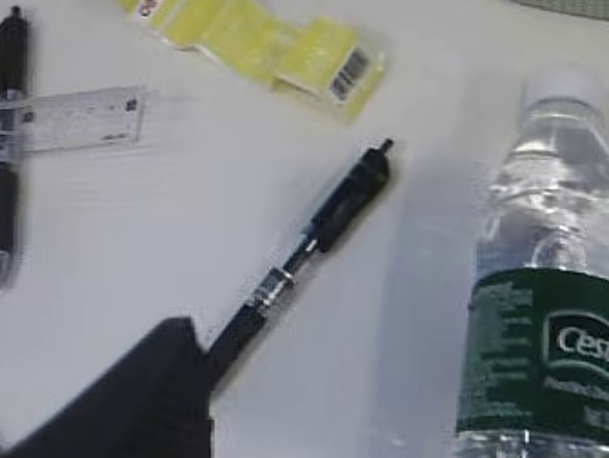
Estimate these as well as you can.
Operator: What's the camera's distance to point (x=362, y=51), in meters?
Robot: I'd say 0.402 meters.
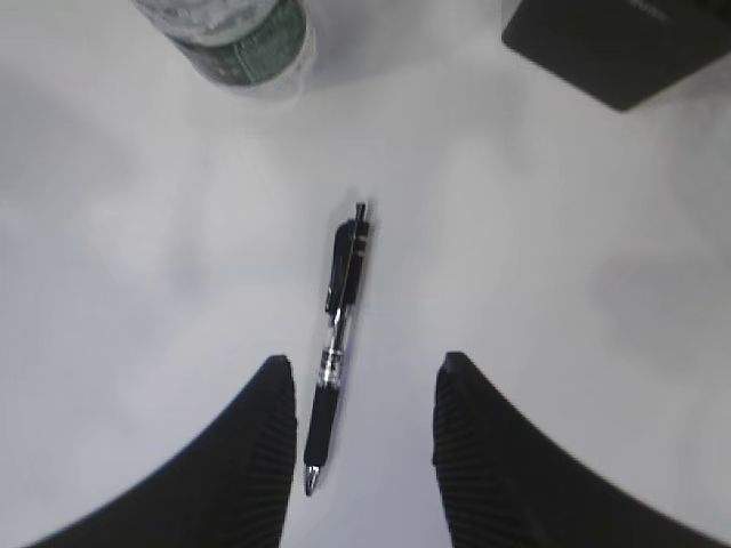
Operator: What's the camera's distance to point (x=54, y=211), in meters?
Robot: I'd say 0.289 meters.
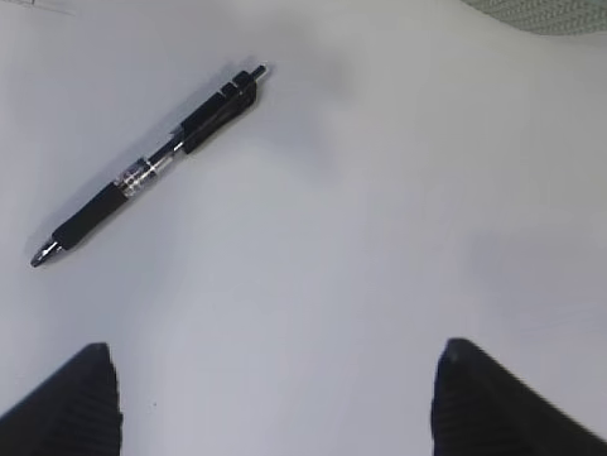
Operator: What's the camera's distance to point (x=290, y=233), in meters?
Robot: I'd say 0.320 meters.
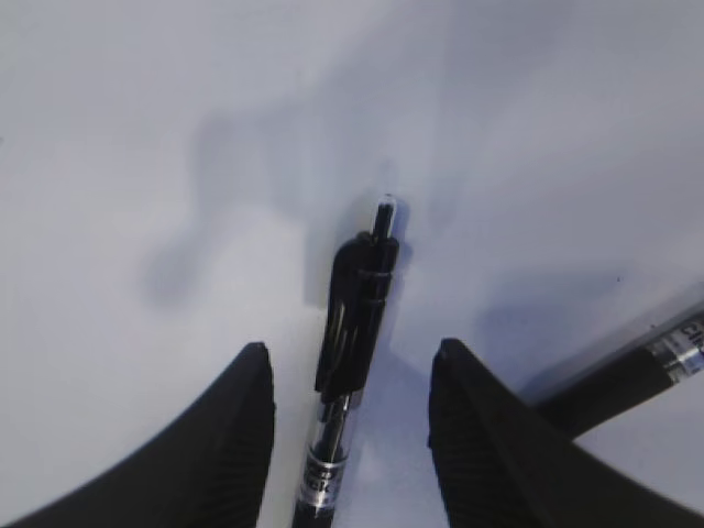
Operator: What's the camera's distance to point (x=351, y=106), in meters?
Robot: I'd say 0.139 meters.
